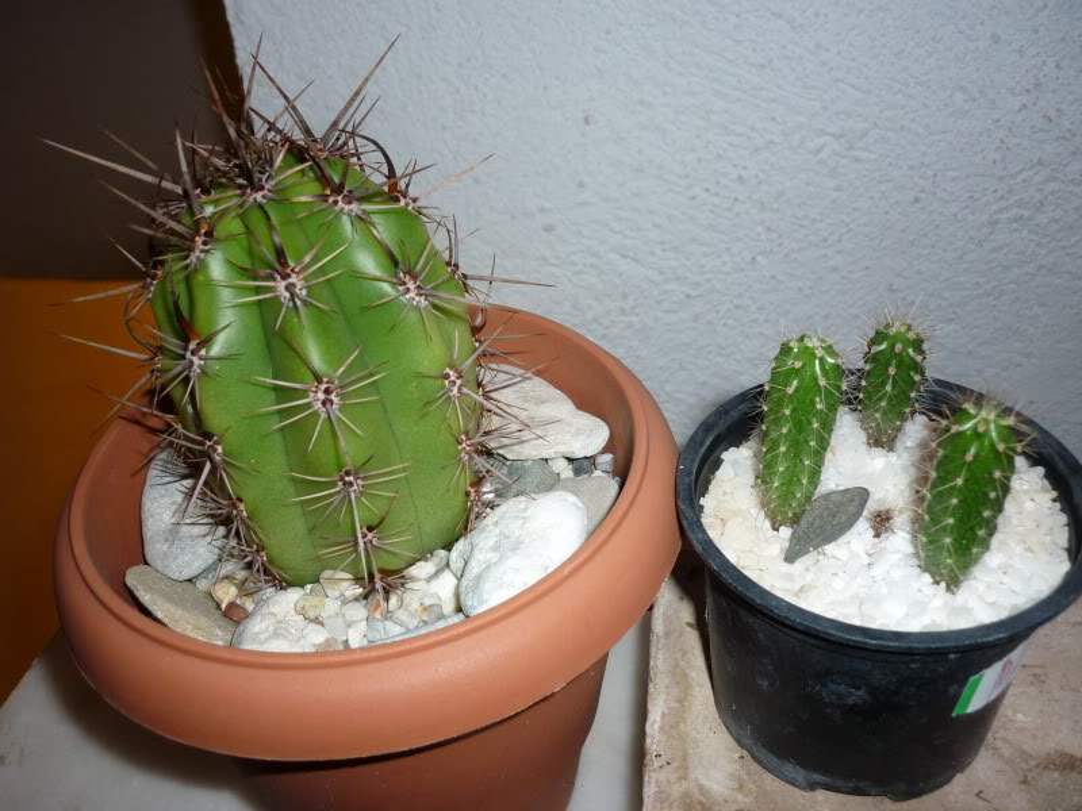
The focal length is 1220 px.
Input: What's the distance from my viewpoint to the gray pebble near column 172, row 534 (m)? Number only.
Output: 0.37
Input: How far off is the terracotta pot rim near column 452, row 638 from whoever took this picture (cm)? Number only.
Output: 31
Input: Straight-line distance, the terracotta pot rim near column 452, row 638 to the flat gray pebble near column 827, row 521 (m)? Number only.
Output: 0.12
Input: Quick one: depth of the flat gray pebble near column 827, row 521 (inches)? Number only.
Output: 14
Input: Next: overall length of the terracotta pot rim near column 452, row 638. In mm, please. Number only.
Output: 159
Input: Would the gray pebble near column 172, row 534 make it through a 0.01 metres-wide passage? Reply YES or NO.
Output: NO
